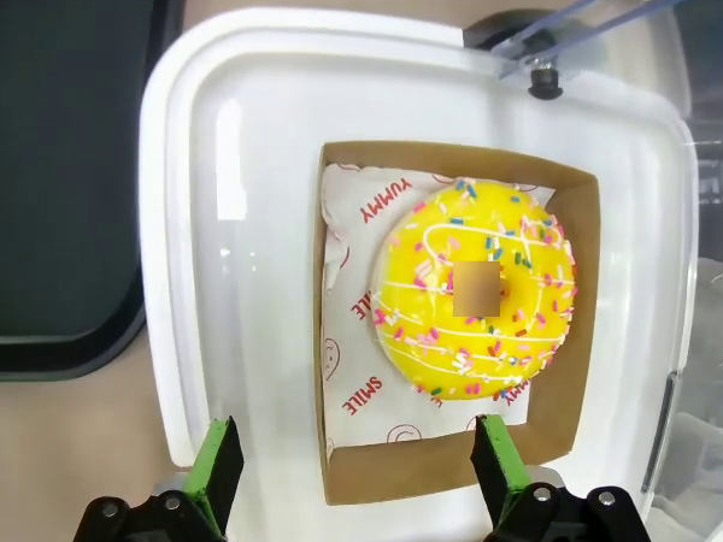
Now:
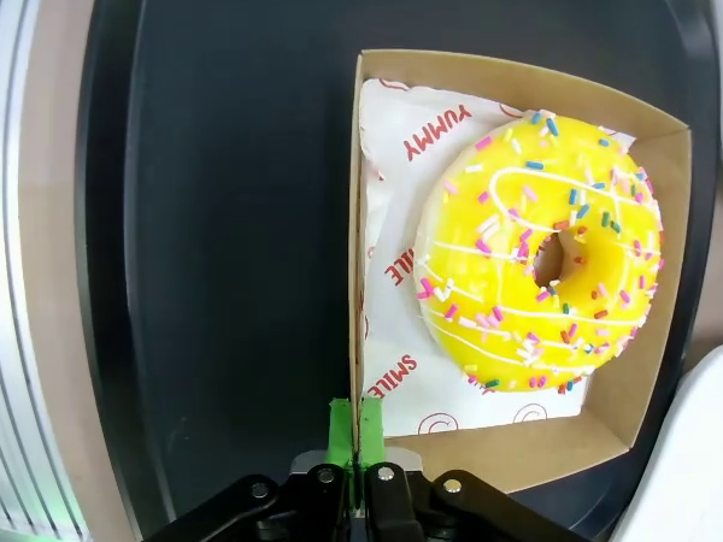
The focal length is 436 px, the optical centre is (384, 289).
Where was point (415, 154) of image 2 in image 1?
moved
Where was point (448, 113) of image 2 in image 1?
moved
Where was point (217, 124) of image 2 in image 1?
out of view
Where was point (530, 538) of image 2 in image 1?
on the gripper
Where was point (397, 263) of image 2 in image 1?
moved
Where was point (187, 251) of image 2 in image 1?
out of view
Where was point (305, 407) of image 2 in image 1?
out of view
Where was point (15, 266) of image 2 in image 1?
out of view
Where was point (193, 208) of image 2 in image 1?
out of view
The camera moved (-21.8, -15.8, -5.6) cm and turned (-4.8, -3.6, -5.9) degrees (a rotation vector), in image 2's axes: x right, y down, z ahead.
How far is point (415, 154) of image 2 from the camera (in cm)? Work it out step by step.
In image 1: it moved, so can't triangulate
Estimated depth ≈ 13.4 cm
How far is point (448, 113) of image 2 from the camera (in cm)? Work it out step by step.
In image 1: it moved, so can't triangulate
Estimated depth ≈ 13.3 cm
